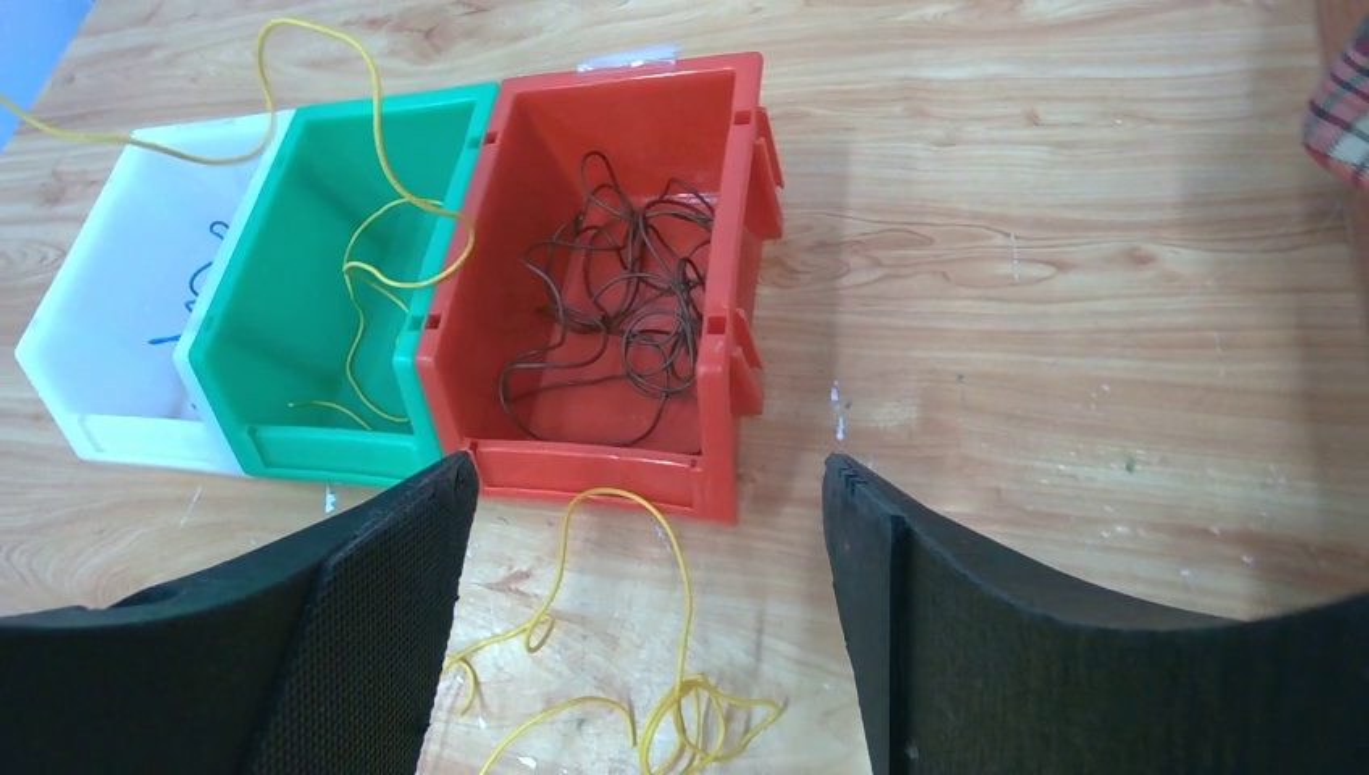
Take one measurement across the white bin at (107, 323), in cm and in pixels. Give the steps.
Physical span ≈ 17.4 cm
Opposite edges: (120, 462), (166, 156)
Apparent span = sqrt((166 - 120)^2 + (462 - 156)^2) = 309 px
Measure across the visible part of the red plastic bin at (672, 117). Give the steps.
Physical span ≈ 17.5 cm
Opposite edges: (577, 492), (625, 70)
Apparent span = sqrt((625 - 577)^2 + (492 - 70)^2) = 425 px
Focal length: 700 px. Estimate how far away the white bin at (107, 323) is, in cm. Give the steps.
Distance from the camera = focal length * physical span / apparent span = 700 * 17.4 / 309 = 39.4 cm
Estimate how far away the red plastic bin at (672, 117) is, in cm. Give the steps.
Distance from the camera = focal length * physical span / apparent span = 700 * 17.5 / 425 = 28.8 cm
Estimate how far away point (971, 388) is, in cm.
27.7
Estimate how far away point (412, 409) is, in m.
0.275
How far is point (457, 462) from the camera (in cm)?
14.0
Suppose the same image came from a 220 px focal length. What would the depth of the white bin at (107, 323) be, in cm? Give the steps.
Distance from the camera = focal length * physical span / apparent span = 220 * 17.4 / 309 = 12.4 cm
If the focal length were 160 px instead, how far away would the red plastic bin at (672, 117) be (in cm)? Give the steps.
Distance from the camera = focal length * physical span / apparent span = 160 * 17.5 / 425 = 6.6 cm
